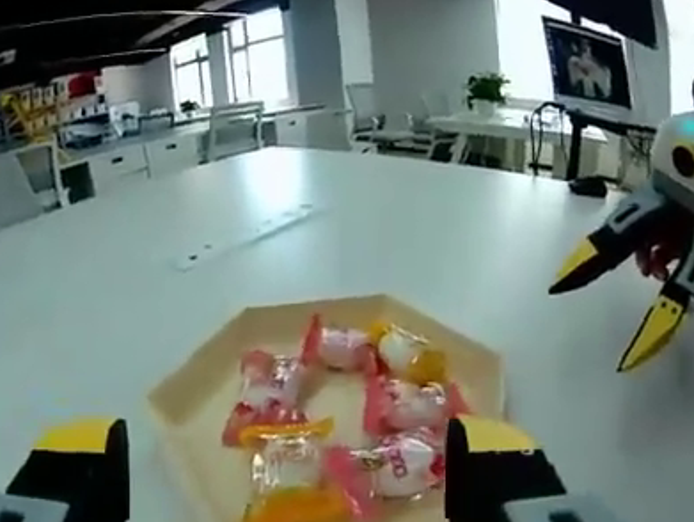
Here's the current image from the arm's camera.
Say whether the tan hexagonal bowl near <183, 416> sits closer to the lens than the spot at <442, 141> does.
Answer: Yes
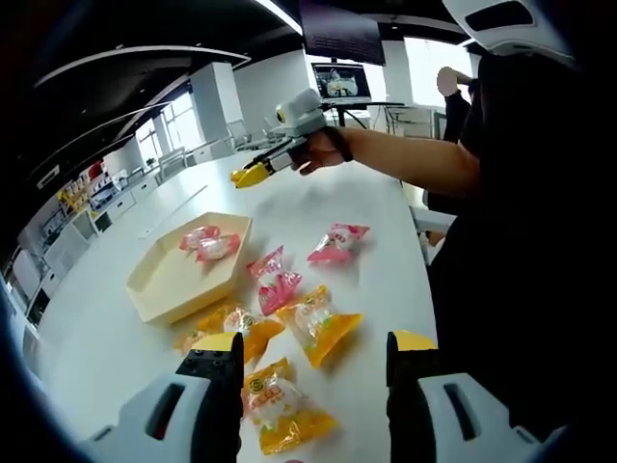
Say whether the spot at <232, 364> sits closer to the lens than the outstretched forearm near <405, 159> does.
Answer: Yes
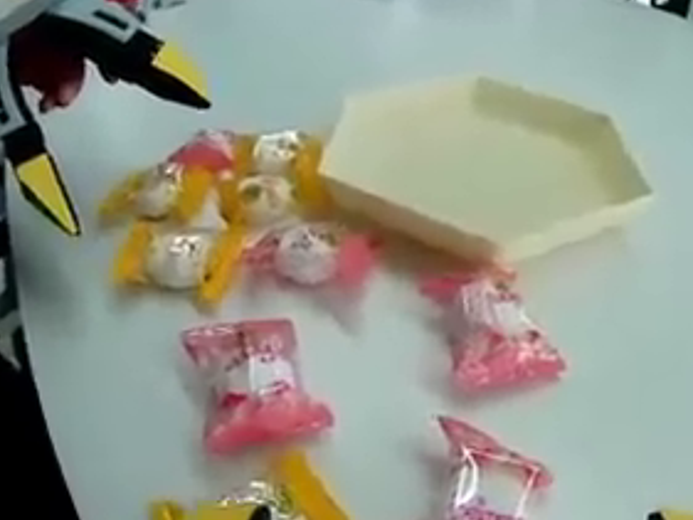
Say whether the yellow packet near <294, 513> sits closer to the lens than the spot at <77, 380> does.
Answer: Yes
